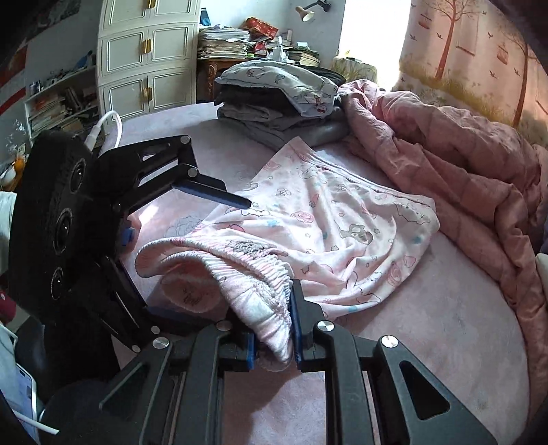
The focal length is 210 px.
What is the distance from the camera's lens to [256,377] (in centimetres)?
12.5

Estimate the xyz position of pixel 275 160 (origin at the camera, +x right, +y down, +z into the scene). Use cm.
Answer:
(0.3, -11.6, 33.6)

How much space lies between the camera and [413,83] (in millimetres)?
806

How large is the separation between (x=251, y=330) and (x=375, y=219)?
242 mm

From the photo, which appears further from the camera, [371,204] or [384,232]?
[371,204]

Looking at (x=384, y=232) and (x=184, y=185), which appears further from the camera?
(x=384, y=232)

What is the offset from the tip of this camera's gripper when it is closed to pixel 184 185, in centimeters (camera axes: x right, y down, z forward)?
(-6.2, -6.7, 0.3)

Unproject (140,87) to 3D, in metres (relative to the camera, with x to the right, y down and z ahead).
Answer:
(-0.803, -0.864, 0.852)

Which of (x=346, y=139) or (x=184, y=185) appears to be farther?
(x=346, y=139)

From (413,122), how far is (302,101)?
10.21 inches

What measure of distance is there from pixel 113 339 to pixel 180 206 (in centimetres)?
18.1

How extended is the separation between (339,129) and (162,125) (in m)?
0.500

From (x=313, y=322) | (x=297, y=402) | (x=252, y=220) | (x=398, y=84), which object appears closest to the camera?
(x=313, y=322)

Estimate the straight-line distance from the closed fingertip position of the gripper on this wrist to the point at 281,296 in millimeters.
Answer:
39

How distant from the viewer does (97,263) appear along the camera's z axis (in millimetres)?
104

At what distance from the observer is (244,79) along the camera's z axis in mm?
393

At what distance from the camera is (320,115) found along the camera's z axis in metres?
0.384

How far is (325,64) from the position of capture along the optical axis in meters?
1.255

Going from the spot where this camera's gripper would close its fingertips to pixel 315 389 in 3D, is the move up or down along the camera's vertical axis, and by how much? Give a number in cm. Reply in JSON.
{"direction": "down", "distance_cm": 8.0}

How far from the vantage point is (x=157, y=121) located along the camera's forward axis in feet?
1.726

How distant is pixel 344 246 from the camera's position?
0.214m

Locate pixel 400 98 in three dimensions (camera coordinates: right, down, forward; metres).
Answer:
(0.315, -0.330, 0.376)

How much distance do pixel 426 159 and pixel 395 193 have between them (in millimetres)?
116

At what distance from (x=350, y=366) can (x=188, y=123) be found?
0.637 meters

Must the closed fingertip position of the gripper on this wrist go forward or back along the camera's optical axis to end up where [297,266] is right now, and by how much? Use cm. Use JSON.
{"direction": "forward", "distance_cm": 4.0}

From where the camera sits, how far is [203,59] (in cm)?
91.3

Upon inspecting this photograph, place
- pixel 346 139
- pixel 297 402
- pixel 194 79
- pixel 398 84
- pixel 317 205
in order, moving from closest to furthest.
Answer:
pixel 297 402, pixel 317 205, pixel 346 139, pixel 398 84, pixel 194 79
